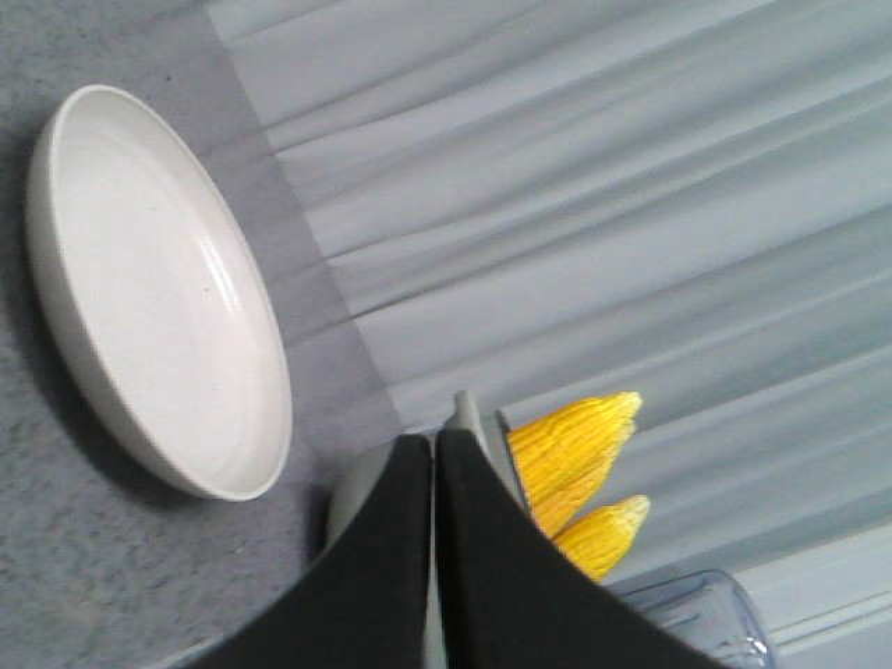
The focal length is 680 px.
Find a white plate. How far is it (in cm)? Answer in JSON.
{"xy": [156, 303], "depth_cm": 31.3}
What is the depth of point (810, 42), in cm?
73.7
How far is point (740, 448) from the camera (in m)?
0.96
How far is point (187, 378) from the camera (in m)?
0.31
